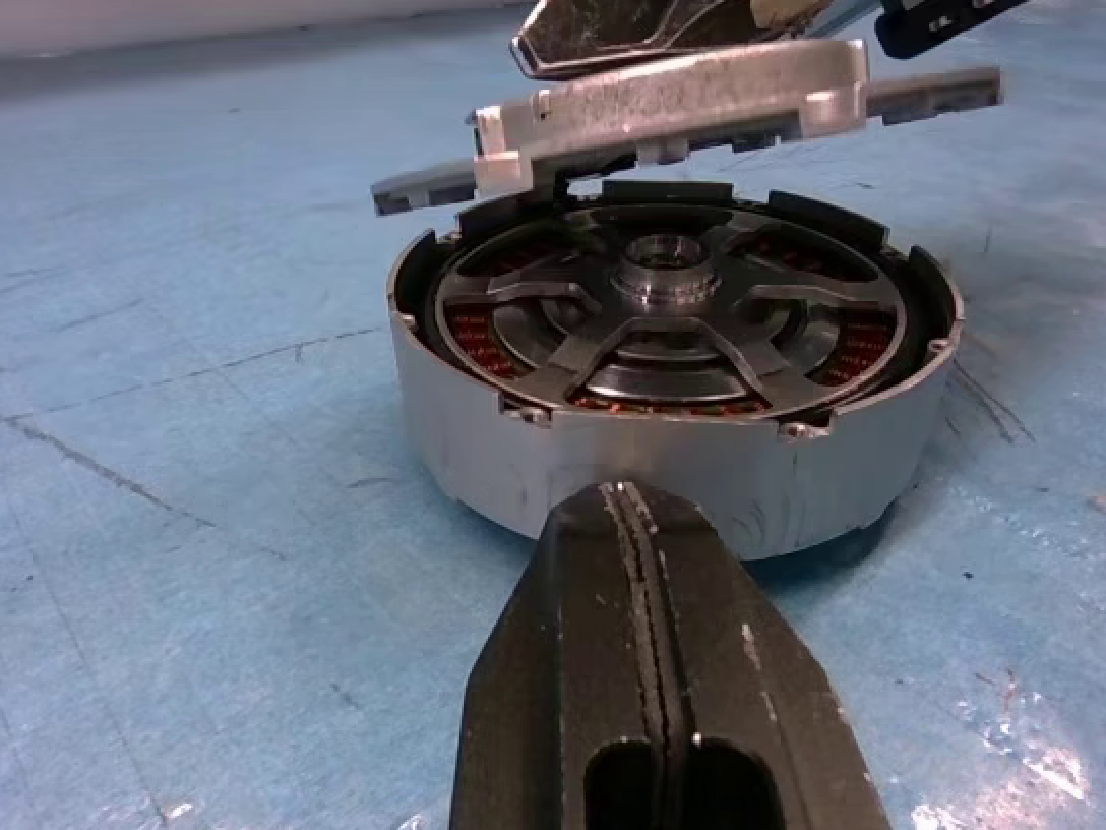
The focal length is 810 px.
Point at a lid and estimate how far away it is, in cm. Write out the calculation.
Pixel: (673, 102)
Opposite edges: (672, 60), (689, 154)
Apparent span = √((689 - 672)² + (154 - 60)²) = 96 px
Real span ≈ 1.1 cm
Depth = focal length · real span / apparent span = 810 · 1.1 / 96 = 9.3 cm
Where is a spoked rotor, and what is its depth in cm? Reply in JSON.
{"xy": [688, 320], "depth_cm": 12.6}
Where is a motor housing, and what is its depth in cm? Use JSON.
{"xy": [574, 464], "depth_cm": 10.7}
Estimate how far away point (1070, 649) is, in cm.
11.3
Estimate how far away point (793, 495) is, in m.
0.108
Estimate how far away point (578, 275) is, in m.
0.139
